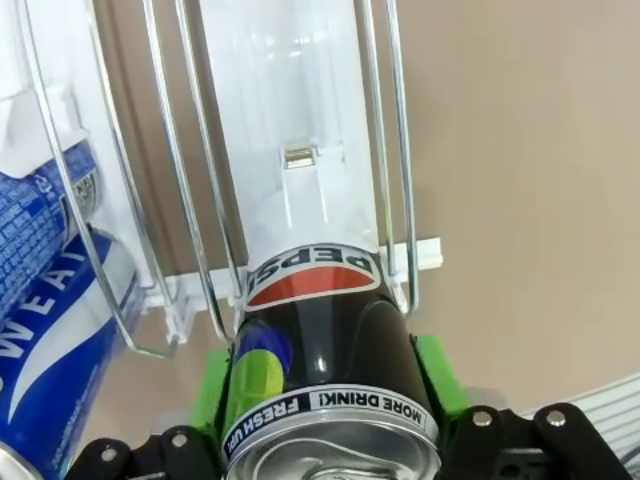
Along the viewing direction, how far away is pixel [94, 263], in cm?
I'd estimate 17.9 cm.
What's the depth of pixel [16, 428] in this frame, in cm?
About 11.5 cm.
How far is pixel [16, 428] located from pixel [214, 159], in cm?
About 14.5 cm.
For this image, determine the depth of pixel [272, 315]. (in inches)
Estimated at 5.2 in.
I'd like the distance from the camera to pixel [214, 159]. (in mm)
Pixel [214, 159] sits about 219 mm away.
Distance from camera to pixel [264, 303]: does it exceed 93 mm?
yep
